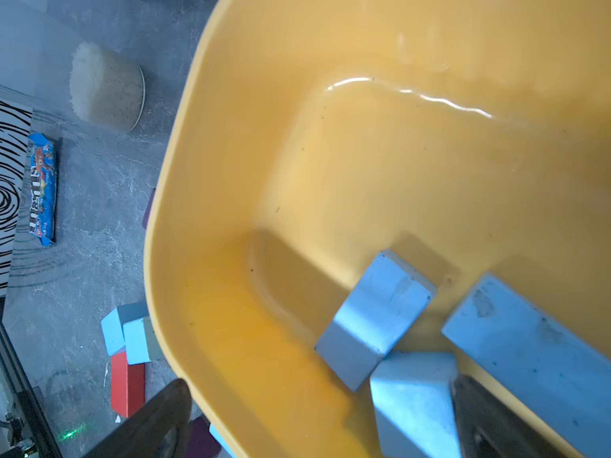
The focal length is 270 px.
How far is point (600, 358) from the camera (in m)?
0.086
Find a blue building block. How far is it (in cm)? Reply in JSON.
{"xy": [594, 404], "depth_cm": 8.6}
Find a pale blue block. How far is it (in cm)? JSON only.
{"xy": [128, 312], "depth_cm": 21.8}
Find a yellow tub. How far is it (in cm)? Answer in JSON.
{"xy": [479, 135], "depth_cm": 11.4}
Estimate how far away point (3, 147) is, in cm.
42.5
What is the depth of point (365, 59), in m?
0.126
